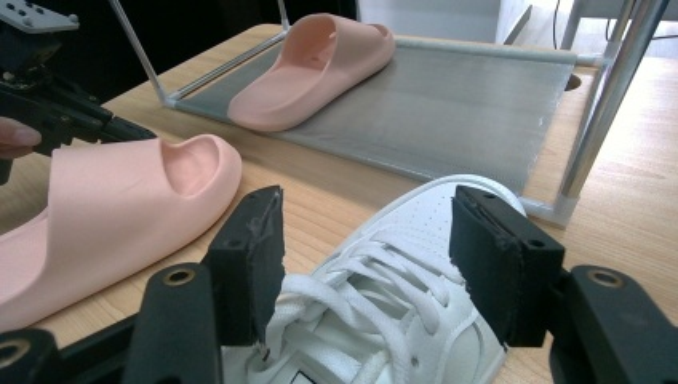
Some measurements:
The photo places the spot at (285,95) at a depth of 36.6 centimetres.
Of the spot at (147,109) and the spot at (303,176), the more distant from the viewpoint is the spot at (147,109).
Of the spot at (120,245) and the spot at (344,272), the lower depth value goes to the spot at (344,272).
